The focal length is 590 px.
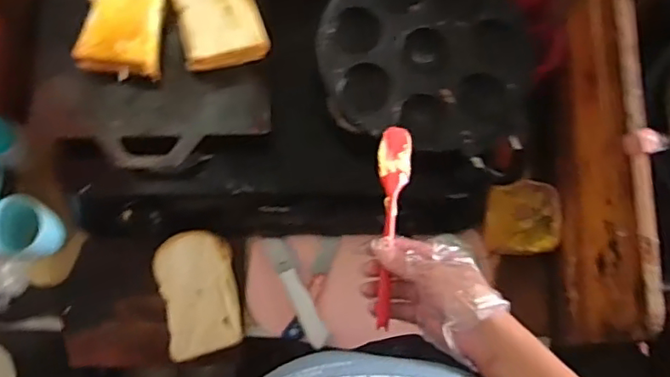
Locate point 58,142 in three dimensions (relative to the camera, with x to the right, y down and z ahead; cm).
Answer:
(-35.6, -6.0, 75.4)

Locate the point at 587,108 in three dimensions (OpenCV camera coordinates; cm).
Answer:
(31.8, -10.1, 73.6)

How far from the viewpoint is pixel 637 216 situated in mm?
620

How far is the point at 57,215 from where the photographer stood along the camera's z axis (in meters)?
0.811

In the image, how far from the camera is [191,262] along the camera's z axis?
30.57 inches

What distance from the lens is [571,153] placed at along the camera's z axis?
77.6 cm

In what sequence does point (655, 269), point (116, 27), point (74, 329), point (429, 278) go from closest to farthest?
1. point (429, 278)
2. point (655, 269)
3. point (116, 27)
4. point (74, 329)

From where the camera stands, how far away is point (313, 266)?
83.8 centimetres

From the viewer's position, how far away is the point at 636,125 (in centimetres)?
63.7

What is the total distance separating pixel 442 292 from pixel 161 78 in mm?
473

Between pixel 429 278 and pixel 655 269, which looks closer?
pixel 429 278

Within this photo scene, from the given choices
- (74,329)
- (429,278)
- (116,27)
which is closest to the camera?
(429,278)

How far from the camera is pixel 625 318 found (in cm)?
62.3

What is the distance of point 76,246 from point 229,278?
0.771 feet

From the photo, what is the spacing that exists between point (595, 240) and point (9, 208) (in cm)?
73.4

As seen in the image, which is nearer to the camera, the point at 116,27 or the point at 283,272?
the point at 116,27

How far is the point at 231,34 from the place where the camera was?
72.8 centimetres

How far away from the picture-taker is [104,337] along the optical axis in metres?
0.811

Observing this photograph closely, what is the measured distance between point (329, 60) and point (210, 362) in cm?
75.8

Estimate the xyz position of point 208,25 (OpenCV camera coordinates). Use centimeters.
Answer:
(-15.8, -20.3, 73.2)

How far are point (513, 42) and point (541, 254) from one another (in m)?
0.295

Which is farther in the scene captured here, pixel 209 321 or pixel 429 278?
pixel 209 321

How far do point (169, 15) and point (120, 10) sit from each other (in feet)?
0.204
